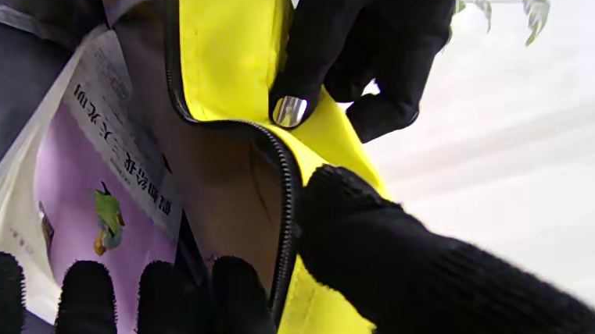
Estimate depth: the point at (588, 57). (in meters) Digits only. 0.71
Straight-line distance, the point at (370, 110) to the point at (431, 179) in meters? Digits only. 0.51
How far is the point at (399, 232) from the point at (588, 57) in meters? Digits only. 0.77
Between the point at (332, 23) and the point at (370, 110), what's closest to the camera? point at (332, 23)
